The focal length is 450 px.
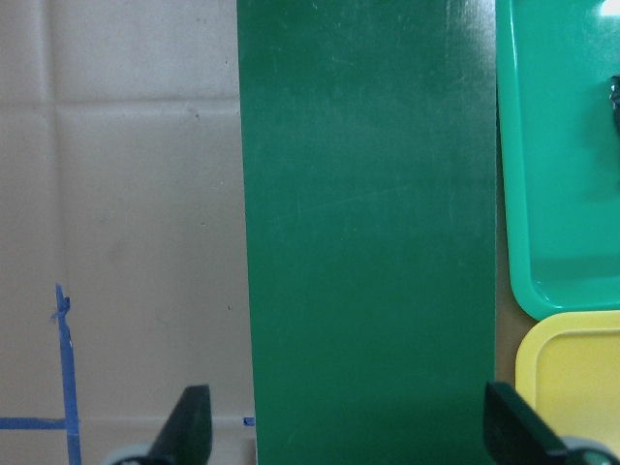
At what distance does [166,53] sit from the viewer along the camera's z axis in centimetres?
33.1

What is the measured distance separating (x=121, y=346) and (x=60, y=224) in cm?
10.6

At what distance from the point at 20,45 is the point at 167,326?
0.240 metres

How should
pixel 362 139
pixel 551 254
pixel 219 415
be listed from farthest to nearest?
pixel 219 415 > pixel 551 254 > pixel 362 139

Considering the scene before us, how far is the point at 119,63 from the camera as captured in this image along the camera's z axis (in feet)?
1.092

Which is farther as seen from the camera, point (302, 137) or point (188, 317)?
point (188, 317)

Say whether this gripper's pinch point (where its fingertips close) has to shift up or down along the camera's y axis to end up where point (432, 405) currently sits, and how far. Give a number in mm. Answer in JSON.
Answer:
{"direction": "down", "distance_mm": 49}

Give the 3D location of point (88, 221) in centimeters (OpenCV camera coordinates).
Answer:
(-17.5, -0.6, 34.4)

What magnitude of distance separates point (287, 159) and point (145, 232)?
0.145 meters

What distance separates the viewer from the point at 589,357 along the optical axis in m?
0.337

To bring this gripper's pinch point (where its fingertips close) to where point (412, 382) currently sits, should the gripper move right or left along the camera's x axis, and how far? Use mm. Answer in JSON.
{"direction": "right", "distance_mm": 48}

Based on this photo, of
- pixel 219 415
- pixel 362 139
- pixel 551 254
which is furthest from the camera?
pixel 219 415

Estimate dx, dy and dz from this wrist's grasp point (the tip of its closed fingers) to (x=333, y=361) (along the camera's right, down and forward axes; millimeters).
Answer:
(0, 21, 115)

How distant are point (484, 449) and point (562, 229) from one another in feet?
0.546

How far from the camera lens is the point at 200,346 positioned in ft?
1.149

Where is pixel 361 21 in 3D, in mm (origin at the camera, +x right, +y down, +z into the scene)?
(26, -119, 256)

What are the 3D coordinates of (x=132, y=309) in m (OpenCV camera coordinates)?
(-0.143, 0.063, 0.349)

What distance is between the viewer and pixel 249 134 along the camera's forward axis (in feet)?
0.861

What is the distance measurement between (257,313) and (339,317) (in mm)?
50

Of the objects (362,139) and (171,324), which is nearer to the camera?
(362,139)

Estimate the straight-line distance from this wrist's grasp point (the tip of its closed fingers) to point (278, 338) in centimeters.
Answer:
11.9

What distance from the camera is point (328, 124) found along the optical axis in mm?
261

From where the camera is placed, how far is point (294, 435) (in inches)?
10.98

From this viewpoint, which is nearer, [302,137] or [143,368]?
[302,137]

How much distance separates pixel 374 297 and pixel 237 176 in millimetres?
141

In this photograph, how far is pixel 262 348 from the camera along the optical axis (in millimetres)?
274

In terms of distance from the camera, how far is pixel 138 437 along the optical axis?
1.175ft
